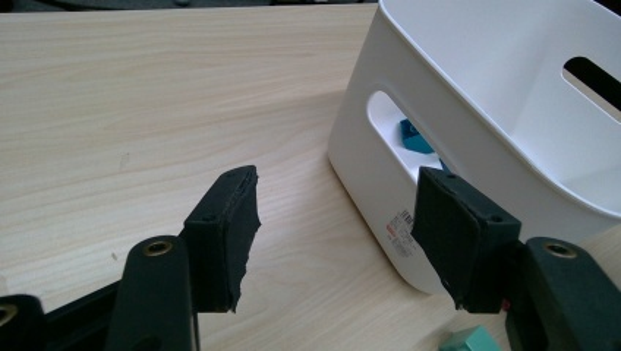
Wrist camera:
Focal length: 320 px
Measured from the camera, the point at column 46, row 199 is 8.7 inches away.
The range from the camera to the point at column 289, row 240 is 9.7 inches.
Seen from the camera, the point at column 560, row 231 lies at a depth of 5.4 inches.
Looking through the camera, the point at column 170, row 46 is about 13.6 inches away.
